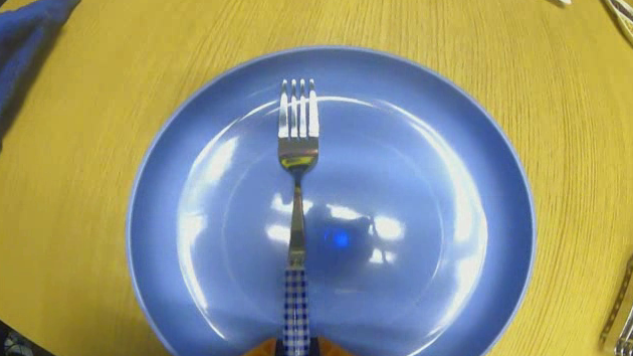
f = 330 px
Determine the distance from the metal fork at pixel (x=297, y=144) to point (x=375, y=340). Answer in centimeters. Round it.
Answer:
12
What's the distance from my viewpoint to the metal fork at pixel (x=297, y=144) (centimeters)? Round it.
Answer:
17
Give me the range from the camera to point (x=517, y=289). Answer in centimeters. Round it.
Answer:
14
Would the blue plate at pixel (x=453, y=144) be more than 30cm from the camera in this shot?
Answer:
No
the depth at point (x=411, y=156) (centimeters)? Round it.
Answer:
17
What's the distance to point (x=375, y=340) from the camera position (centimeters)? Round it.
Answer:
15
